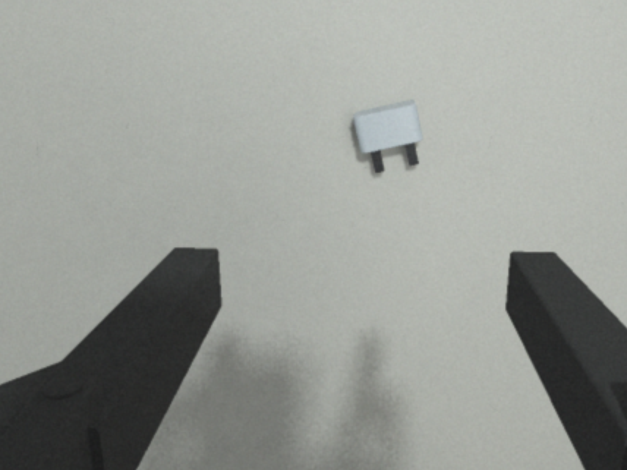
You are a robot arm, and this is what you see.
1. ok so the plug at column 388, row 131 and point column 233, row 300, which one is further away from the camera in this shot
A: the plug at column 388, row 131
B: point column 233, row 300
B
2. Using depth, how far is point column 100, row 295 from the plug at column 388, row 131?
A: 13 cm
B: 24 cm
B
3. Report the depth value at point column 371, row 131.
A: 66 cm
B: 36 cm
B
4. Camera-to-point column 100, row 295 range?
A: 80 cm
B: 14 cm
C: 44 cm
D: 25 cm
C
